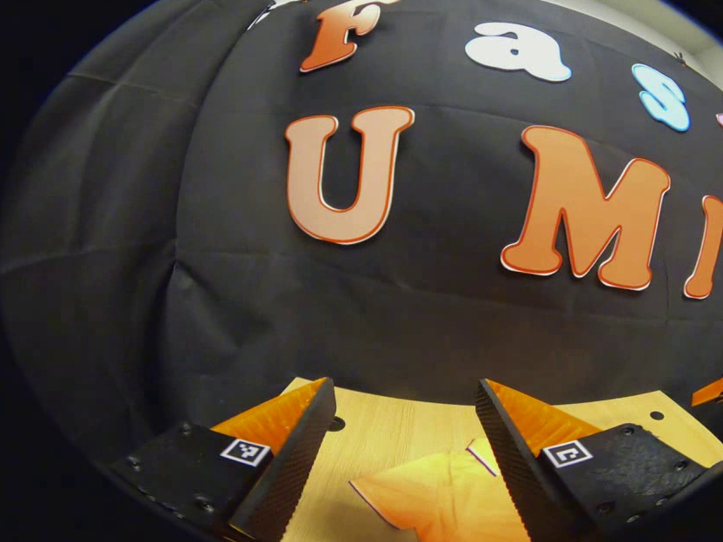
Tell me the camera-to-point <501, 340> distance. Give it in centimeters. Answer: Approximately 47.5 centimetres
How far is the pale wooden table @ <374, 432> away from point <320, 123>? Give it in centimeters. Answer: Approximately 70.2 centimetres
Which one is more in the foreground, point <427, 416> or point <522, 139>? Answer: Point <522, 139>
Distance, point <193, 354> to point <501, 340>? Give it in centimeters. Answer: Approximately 74.5 centimetres
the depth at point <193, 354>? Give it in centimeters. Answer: Approximately 61.4 centimetres
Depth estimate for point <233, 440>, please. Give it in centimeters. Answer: Approximately 7.4 centimetres
